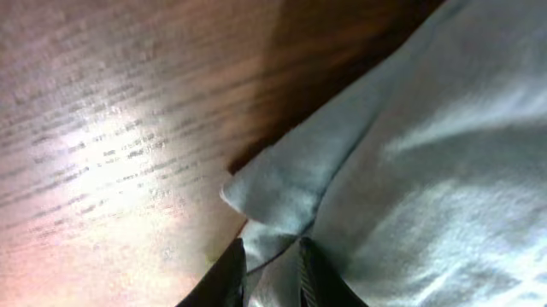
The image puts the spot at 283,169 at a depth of 8.1 centimeters.
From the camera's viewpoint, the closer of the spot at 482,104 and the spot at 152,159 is the spot at 482,104.
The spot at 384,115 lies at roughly 6.8 centimeters from the camera.
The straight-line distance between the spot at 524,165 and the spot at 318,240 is 5.6 centimeters.
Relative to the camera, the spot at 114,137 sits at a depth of 7.6 centimeters.
